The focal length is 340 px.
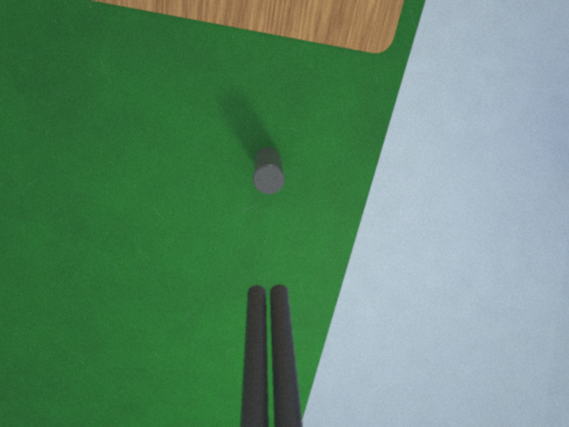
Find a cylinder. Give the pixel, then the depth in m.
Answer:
(268,171), 0.289 m

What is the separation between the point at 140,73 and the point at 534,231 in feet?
5.17

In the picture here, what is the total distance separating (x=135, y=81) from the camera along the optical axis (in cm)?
30.2

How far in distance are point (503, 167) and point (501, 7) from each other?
0.52 m

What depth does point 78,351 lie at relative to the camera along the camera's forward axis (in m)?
0.44

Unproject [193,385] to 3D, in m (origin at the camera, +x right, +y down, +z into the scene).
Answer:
(-0.128, 0.242, 0.483)

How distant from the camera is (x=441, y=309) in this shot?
5.044 ft

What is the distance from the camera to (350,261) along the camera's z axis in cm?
139.1

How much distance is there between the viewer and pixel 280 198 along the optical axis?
36.1cm

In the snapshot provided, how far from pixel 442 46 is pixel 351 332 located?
3.892 ft

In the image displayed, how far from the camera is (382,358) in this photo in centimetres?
166.1

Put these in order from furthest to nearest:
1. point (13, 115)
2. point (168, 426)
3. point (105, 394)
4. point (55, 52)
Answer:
point (168, 426)
point (105, 394)
point (13, 115)
point (55, 52)

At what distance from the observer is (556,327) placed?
1637 millimetres

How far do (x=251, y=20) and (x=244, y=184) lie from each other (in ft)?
0.48

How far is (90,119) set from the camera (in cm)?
31.4

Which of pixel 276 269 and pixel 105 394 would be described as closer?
pixel 276 269

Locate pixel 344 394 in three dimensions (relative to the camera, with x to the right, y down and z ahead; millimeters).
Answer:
(308, 930, 1763)

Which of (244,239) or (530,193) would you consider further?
(530,193)
